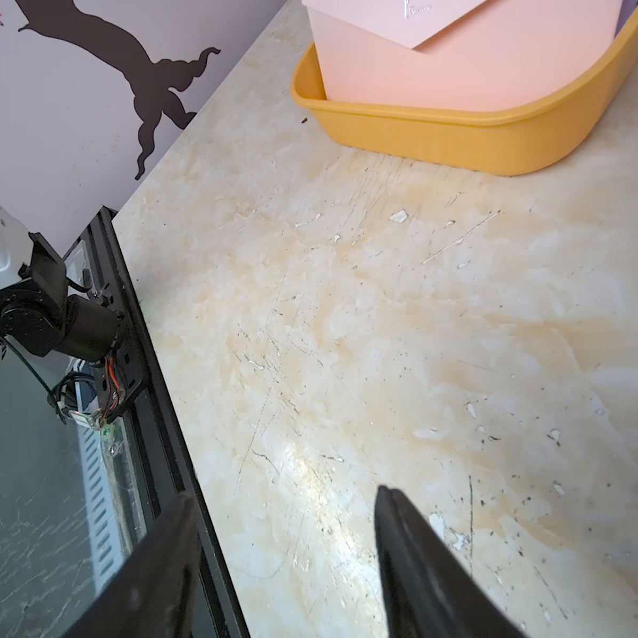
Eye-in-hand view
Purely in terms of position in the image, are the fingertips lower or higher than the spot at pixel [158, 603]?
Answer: higher
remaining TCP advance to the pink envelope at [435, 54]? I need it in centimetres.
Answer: 26.7 centimetres
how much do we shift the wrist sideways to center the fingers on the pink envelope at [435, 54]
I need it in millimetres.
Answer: 113 millimetres to the right
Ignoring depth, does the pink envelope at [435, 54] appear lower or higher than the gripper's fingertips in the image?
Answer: higher
